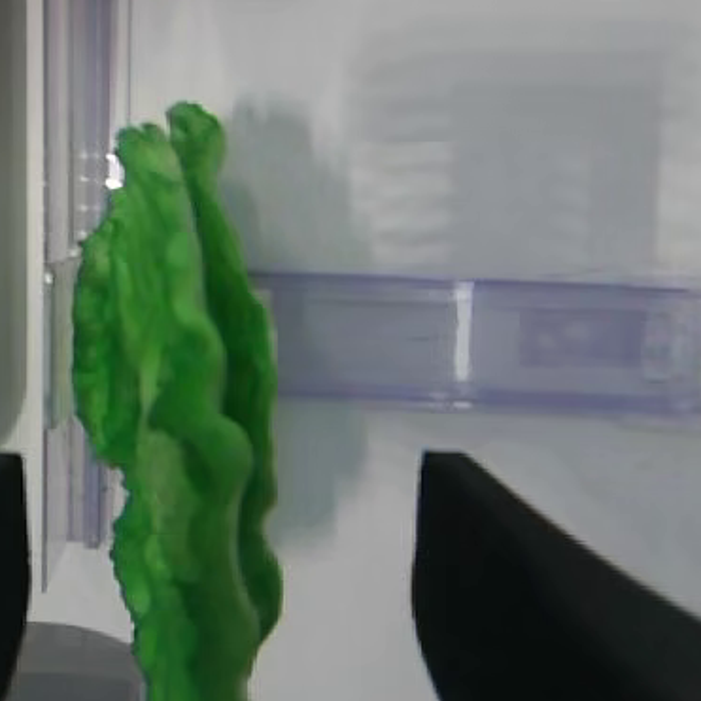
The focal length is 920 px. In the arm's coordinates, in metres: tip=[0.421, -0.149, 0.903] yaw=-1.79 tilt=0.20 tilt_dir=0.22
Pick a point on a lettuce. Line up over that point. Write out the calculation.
Lettuce: at (180, 524)
Spot straight below the gripper: (235, 432)
Offset right in the picture ≈ -0.008 m
Offset up in the picture ≈ -0.013 m
Picture right, in the arm's axes = (cos(yaw), sin(yaw)) = (cos(-1.79), sin(-1.79)) = (-0.217, -0.976)
Picture up, in the arm's axes = (-sin(yaw), cos(yaw)) = (0.976, -0.217)
Move = offset right · picture right + offset up · picture up = -0.008 · (-0.217, -0.976) + (-0.013) · (0.976, -0.217) = (-0.011, 0.011) m
Goal = tip + move = (0.421, -0.149) + (-0.011, 0.011) = (0.410, -0.138) m
Length of the move = √((-0.011)² + 0.011²) = 0.016 m
Lined up already (within 0.02 m)? 0.016 < 0.02, so yes
